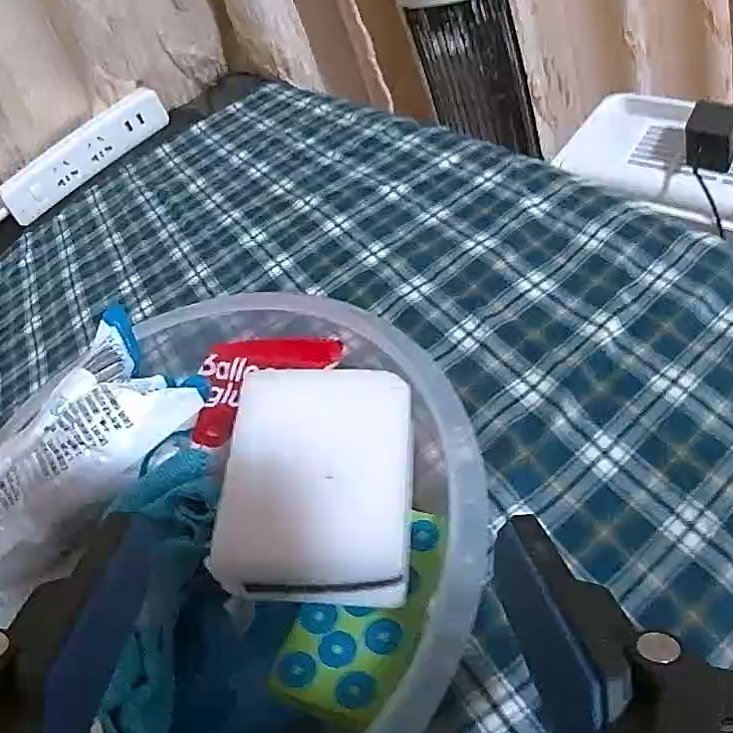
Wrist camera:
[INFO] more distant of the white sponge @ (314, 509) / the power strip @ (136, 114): power strip
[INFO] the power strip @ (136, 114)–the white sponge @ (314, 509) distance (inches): 22
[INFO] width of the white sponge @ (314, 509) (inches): 2
